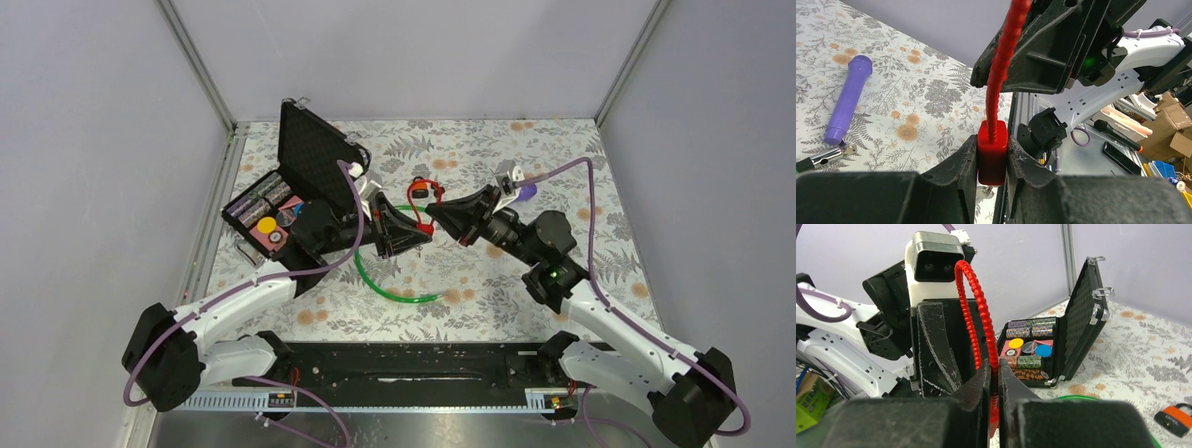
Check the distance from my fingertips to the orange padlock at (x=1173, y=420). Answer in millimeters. Roughly 401 mm.
